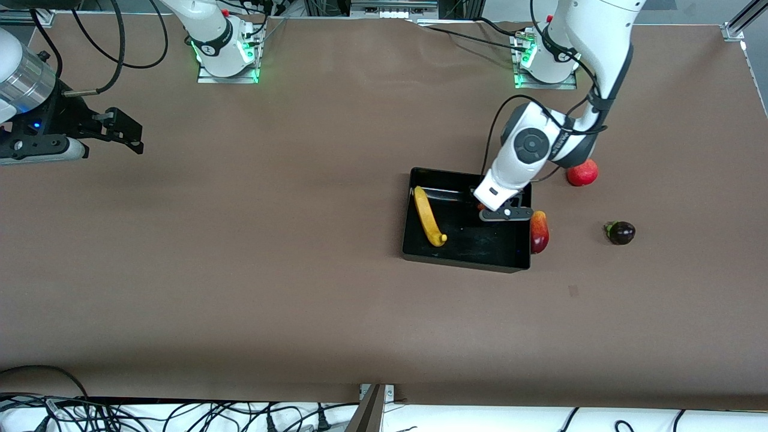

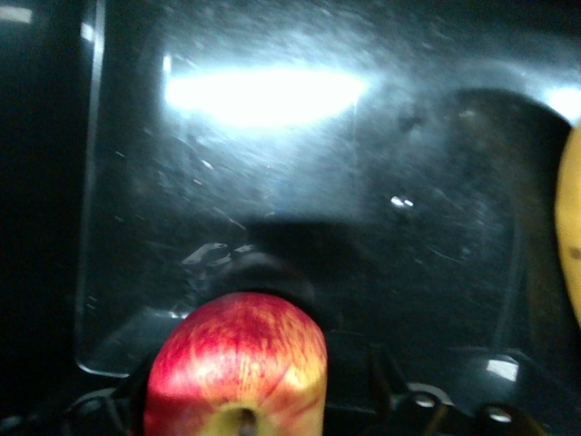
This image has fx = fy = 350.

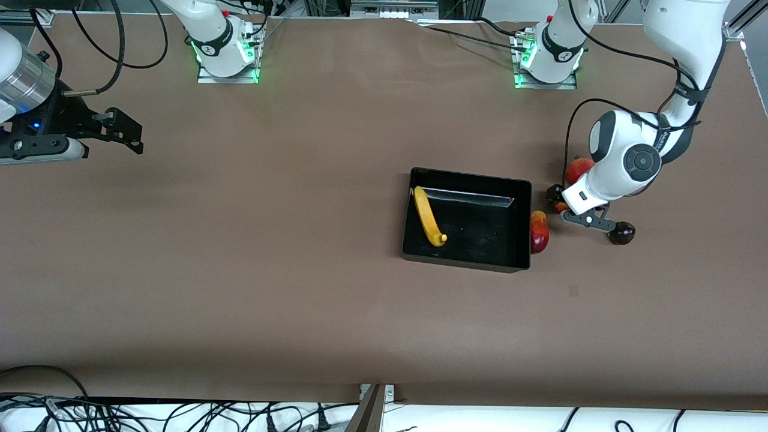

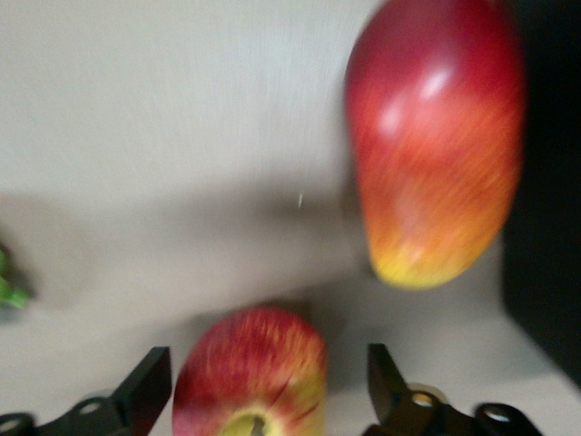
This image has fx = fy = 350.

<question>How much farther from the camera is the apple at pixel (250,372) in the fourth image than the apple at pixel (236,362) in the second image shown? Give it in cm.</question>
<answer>2.1 centimetres</answer>
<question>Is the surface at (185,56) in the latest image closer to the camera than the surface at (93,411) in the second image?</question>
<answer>no</answer>
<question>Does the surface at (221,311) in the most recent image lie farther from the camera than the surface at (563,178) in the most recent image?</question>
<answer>yes</answer>
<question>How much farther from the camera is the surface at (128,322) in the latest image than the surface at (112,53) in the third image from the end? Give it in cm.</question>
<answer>3.5 centimetres</answer>
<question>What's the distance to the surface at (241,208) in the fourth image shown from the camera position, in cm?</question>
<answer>about 17.7 centimetres</answer>
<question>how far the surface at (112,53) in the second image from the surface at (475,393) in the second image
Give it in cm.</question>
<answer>about 24.5 centimetres</answer>
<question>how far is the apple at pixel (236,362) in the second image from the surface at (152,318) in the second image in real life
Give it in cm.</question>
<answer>about 7.8 centimetres</answer>
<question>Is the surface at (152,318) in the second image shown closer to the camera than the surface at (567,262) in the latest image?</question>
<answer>no</answer>
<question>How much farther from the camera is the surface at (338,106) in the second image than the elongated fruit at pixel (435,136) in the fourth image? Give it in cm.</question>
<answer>4.4 centimetres</answer>
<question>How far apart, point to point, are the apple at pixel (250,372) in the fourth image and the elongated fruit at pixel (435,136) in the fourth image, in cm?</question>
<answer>about 11.1 centimetres</answer>
